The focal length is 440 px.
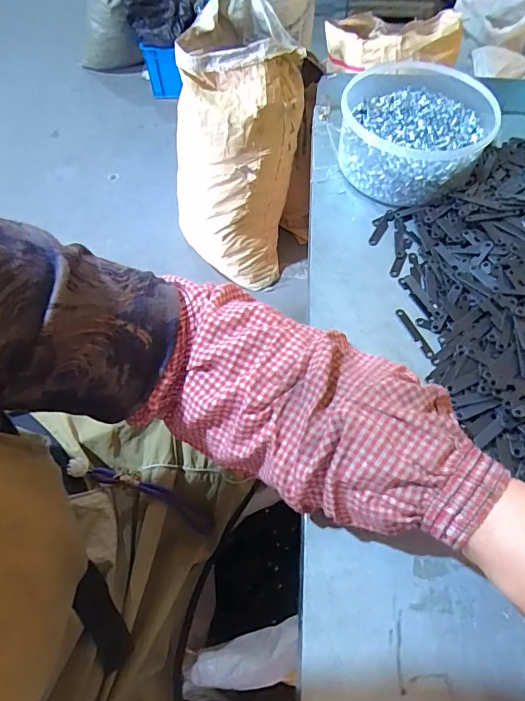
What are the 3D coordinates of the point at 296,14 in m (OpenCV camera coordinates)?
(0.098, -0.978, 1.290)

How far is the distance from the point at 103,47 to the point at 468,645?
2.43 metres

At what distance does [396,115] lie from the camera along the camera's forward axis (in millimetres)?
462

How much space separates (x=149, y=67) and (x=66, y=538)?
214.3 cm

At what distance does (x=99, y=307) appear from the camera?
0.840ft

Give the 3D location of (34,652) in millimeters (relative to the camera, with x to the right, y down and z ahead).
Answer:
(-125, 165, 243)

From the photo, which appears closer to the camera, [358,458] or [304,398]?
[358,458]

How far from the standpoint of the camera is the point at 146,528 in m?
0.45

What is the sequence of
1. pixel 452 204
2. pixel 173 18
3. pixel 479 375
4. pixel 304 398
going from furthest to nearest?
pixel 173 18 → pixel 452 204 → pixel 479 375 → pixel 304 398

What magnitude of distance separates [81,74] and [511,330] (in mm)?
2425

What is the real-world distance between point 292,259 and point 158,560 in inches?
49.31

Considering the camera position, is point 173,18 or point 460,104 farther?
point 173,18

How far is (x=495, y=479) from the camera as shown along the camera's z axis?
235mm

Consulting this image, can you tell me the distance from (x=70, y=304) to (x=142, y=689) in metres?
0.41

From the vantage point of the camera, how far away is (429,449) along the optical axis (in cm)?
23.6

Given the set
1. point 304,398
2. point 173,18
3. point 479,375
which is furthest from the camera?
point 173,18

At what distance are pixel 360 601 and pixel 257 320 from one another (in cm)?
19.2

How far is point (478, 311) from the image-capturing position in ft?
1.23

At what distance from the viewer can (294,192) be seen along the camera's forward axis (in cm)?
151.7

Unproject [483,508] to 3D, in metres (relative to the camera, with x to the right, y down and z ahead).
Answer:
(0.113, 0.080, 0.226)

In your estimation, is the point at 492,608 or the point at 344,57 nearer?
the point at 492,608

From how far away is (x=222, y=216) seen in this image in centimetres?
128.3

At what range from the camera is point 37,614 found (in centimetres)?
24.8
